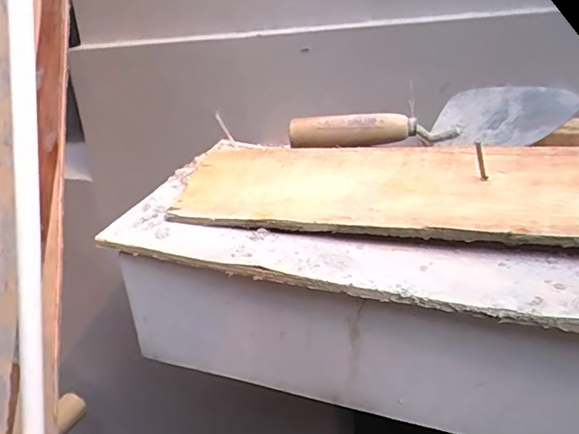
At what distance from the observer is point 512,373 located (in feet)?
1.246

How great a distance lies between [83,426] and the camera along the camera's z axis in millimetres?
1077

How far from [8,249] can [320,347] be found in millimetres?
396

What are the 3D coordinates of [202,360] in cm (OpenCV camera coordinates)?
(-8.4, 13.9, 50.8)

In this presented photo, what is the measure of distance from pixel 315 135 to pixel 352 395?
0.259 metres

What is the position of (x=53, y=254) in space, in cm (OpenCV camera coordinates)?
(-25.8, 4.1, 56.3)

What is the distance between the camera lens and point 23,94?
0.473m

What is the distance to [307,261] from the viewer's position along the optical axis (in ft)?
1.419

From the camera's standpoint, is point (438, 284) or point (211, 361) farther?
point (211, 361)

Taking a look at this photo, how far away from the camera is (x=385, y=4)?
592mm

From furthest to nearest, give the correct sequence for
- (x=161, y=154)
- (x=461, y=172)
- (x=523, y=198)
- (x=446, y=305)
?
(x=161, y=154)
(x=461, y=172)
(x=523, y=198)
(x=446, y=305)

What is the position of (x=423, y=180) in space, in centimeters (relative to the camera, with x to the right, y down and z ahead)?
(11.5, -3.2, 46.5)

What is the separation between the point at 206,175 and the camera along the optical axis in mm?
564

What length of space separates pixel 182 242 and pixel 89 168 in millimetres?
460

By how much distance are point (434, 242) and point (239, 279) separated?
6.25 inches

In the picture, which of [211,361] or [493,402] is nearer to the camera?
[493,402]

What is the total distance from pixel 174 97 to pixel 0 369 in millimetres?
439

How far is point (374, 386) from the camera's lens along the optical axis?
0.440m

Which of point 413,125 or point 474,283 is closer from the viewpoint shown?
point 474,283

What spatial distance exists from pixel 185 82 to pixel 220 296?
417 millimetres

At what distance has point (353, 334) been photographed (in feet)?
1.384

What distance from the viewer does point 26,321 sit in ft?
1.653

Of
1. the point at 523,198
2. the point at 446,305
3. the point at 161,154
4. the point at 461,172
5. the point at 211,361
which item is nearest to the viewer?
the point at 446,305
